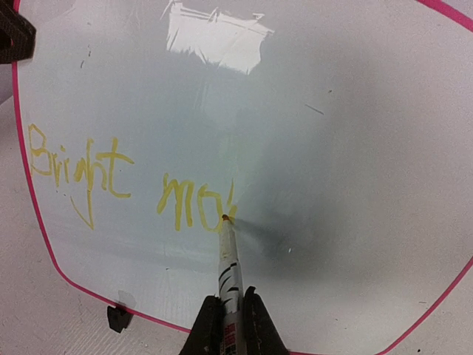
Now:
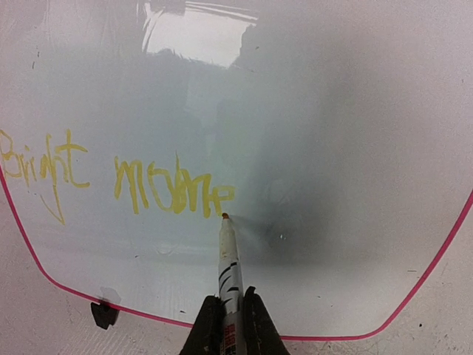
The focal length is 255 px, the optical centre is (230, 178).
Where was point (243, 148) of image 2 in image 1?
[297, 181]
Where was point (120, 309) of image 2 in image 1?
[135, 314]
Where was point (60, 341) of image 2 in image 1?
[69, 339]
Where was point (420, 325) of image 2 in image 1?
[418, 350]
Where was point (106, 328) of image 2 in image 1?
[119, 331]
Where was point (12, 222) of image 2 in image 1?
[25, 212]
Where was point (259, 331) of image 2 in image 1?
on the gripper
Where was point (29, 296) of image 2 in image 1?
[39, 291]
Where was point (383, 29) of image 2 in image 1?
[437, 86]
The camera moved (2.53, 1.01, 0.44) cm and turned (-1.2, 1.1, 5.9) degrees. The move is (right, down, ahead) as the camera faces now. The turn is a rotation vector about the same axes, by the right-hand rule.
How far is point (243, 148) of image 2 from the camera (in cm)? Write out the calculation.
Match in image 1: (297, 181)
Lens distortion: small
Corrected for the turn = (297, 181) rotated by (1.2, -1.1, -5.9) degrees = (291, 169)
Shift in x = 291 - 243 = 48 px
Pixels from centre = 291 - 230 = 61 px
Depth = (focal length × move right - pixels from centre × move ahead) / shift = (255 × 2.53 - 61 × 0.44) / 48 = (645.15 - 26.84) / 48 = 618.31 / 48 = 12.9 cm
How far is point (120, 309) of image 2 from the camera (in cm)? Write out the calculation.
Match in image 1: (135, 314)
Lens distortion: too large to triangulate
Estimated depth ≈ 21.7 cm
